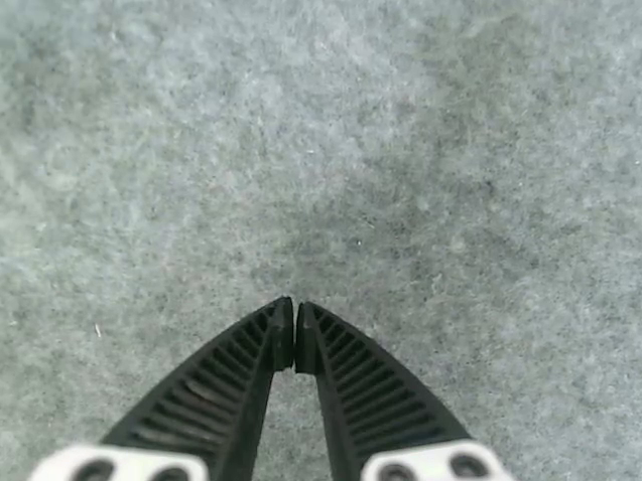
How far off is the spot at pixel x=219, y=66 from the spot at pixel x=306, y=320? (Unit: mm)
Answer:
approx. 81 mm
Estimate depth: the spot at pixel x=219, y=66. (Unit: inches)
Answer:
approx. 5.5 in
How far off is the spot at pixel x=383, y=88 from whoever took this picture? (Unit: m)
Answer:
approx. 0.144 m
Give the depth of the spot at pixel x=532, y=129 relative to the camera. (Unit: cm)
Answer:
approx. 14.9 cm
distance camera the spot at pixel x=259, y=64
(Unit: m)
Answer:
approx. 0.140 m
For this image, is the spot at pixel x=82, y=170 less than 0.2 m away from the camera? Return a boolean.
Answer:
true
